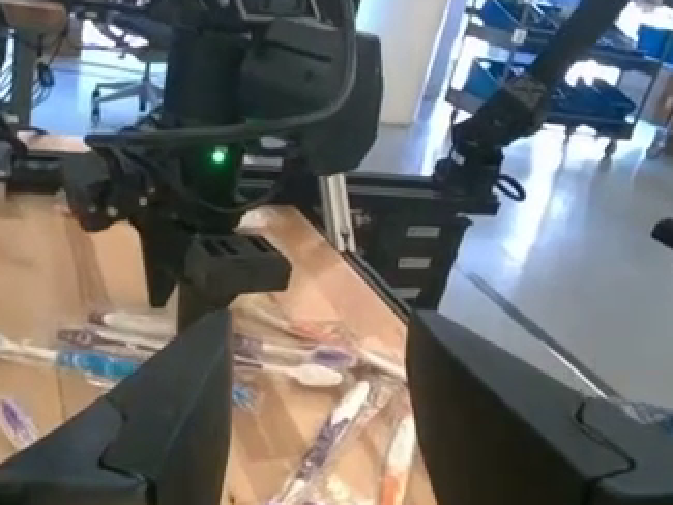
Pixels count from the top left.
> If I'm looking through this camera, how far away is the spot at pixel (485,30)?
442 cm
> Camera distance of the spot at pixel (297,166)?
71 cm
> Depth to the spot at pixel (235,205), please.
41 cm
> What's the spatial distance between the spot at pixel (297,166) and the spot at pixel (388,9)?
375 cm
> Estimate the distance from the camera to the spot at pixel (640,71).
521 cm
